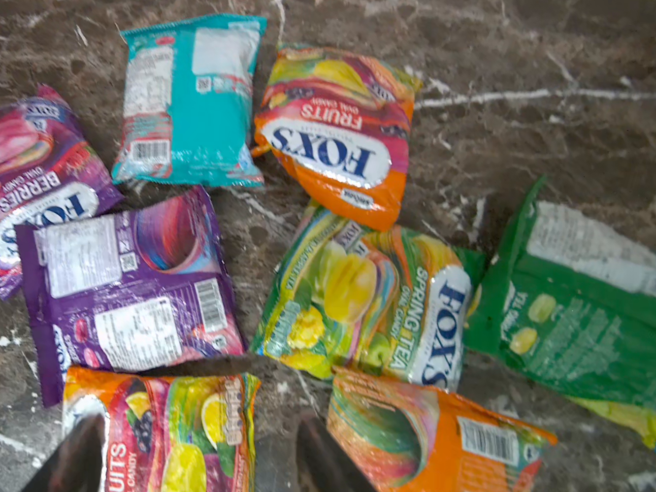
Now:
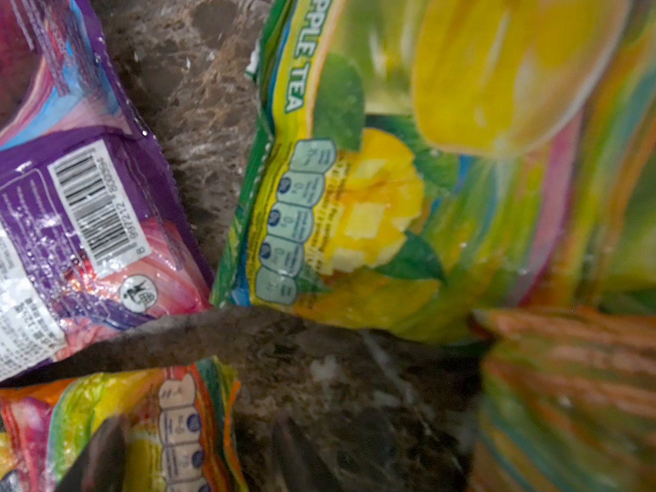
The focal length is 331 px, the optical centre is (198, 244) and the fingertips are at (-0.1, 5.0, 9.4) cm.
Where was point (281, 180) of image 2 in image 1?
[281, 311]
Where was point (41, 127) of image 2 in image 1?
[195, 268]
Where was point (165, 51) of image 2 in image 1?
[235, 239]
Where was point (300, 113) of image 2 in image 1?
[290, 291]
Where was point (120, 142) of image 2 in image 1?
[220, 279]
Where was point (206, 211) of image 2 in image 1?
[243, 311]
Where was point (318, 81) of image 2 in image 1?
[298, 284]
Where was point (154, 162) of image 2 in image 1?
[229, 288]
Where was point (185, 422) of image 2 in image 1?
[236, 395]
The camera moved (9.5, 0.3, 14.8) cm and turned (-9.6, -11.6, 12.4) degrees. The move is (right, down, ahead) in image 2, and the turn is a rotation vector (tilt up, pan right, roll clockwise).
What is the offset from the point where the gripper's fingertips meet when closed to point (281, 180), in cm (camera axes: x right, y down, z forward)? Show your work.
Match in image 1: (281, 311)
Lens distortion: small
Without the rotation = (281, 311) rotated by (9.6, 11.6, -12.4) degrees = (362, 230)
Disparity in x = 362 - 281 = 81 px
Pixels from centre = 362 - 198 = 164 px
Depth = (focal length · move right - pixels from centre · move ahead) / disparity = (331 · 9.5 - 164 · 14.8) / 81 = (3144.5 - 2427.2) / 81 = 717.3 / 81 = 8.9 cm
Right of the camera = (x - centre x) · depth / focal length = (281 - 198) · 8.9 / 331 = 2.2 cm
Down from the camera = (y - centre y) · depth / focal length = (180 - 244) · 8.9 / 331 = -1.7 cm
Offset = (right, down, depth) - fingertips = (2.2, -1.7, 8.9) - (-0.1, 5.0, 9.4) = (2.3, -6.7, -0.5) cm
If I closed now, would that point be between the fingertips? no
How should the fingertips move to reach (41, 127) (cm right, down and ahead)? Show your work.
Match in image 1: (195, 268)
Lens distortion: small
Without the rotation = (195, 268) rotated by (9.6, 11.6, -12.4) degrees = (262, 205)
Disparity in x = 262 - 41 = 221 px
Pixels from centre = 262 - 198 = 64 px
Depth = (focal length · move right - pixels from centre · move ahead) / disparity = (331 · 9.5 - 64 · 14.8) / 221 = (3144.5 - 947.2) / 221 = 2197.3 / 221 = 9.9 cm
Right of the camera ≈ -4.7 cm
Down from the camera ≈ -3.3 cm
Offset = (right, down, depth) - fingertips = (-4.7, -3.3, 9.9) - (-0.1, 5.0, 9.4) = (-4.6, -8.3, 0.5) cm
If I closed now, would that point be between the fingertips? no
